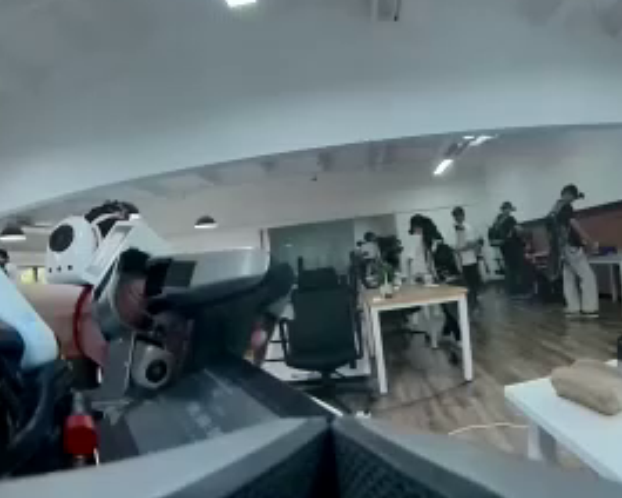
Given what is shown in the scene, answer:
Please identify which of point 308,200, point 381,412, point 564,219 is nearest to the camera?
point 381,412

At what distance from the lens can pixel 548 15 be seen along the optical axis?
2.322 metres

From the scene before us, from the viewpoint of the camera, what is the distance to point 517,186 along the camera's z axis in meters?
4.361

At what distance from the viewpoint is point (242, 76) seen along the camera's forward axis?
2.785 meters

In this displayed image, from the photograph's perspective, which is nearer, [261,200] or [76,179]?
[76,179]

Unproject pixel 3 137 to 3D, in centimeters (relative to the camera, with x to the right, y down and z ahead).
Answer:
(-333.8, -118.2, 308.3)

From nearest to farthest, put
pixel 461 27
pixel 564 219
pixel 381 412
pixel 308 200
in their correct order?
pixel 381 412 < pixel 461 27 < pixel 564 219 < pixel 308 200

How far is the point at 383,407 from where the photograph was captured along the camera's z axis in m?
2.140

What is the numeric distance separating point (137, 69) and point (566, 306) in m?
5.151

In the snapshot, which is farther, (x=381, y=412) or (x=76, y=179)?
(x=76, y=179)

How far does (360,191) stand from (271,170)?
1.223 metres

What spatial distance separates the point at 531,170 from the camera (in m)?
4.309

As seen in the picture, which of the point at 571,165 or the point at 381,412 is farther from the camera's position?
the point at 571,165

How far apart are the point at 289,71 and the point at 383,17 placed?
92.9 cm

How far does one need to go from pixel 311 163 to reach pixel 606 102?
3.336m

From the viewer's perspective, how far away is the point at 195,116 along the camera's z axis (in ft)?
9.282

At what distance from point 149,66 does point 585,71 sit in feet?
12.798

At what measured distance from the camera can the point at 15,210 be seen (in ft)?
10.185

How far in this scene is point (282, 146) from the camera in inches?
108.18

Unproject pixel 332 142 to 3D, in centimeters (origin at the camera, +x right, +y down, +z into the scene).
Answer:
(16.3, -83.5, 270.2)

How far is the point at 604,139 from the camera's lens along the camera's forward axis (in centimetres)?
306.8

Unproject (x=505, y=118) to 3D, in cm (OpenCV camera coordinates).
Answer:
(156.3, -104.5, 253.7)

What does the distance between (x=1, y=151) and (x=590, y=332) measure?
244.15 inches
